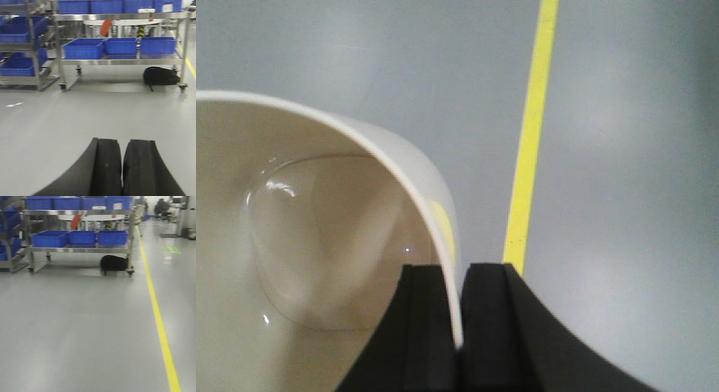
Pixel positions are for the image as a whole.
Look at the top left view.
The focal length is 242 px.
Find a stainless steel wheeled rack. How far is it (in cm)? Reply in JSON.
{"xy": [122, 62], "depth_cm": 269.2}
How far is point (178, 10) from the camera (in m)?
2.590
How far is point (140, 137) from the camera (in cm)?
188.5
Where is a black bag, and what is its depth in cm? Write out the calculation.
Location: (160, 76)
Edges: (143, 81), (175, 72)
Size in the image = √((175 − 143)² + (81 − 72)²) = 33 px
True size ≈ 42.4 cm
Depth = focal length × true size / size in the image = 242 × 42.4 / 33 = 310.9 cm
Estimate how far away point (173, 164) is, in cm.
156.9
